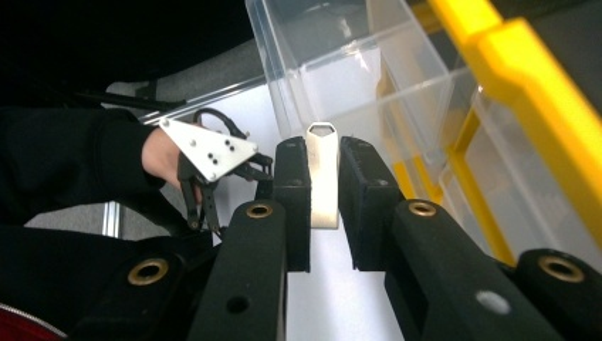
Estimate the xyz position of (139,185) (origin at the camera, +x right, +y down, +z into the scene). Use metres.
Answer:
(-0.195, 0.018, 0.373)

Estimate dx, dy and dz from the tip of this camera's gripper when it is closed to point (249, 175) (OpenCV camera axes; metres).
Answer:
(-0.068, 0.000, 0.247)

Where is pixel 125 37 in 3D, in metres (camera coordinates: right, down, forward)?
(-0.643, -0.488, 1.127)

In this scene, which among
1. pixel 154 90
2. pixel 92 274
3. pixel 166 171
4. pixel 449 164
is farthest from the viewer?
pixel 154 90

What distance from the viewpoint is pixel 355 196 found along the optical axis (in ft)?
0.279

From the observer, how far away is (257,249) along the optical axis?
62mm

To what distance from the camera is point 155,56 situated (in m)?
1.240

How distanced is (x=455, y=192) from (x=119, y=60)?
53.81 inches

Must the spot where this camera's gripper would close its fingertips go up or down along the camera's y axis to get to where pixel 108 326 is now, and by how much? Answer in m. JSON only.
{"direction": "down", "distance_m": 0.018}

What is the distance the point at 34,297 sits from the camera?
32.4cm

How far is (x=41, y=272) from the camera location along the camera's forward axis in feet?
1.118

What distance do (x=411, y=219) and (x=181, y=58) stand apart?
1.412 meters

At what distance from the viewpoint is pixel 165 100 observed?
140.7 cm

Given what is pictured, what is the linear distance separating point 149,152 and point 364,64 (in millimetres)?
338

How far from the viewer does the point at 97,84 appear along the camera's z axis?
1.255 metres

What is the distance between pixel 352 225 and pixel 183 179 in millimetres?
272

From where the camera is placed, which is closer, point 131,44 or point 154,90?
point 131,44

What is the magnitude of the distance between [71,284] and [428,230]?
43.4 centimetres

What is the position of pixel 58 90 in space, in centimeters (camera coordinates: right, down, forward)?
(-86.0, -28.5, 109.0)

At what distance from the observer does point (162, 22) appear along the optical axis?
1115 mm

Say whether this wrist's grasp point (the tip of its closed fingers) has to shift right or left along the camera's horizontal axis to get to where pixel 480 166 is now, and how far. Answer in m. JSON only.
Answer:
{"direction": "right", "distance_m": 0.096}

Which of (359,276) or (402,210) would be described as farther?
(359,276)

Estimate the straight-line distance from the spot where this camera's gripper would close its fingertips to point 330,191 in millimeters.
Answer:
12

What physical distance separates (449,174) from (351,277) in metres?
0.228

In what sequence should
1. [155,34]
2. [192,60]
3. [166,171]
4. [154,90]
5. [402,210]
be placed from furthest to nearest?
[154,90], [192,60], [155,34], [166,171], [402,210]

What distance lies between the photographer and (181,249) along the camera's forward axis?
483 mm

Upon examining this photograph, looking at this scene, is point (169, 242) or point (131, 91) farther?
point (131, 91)
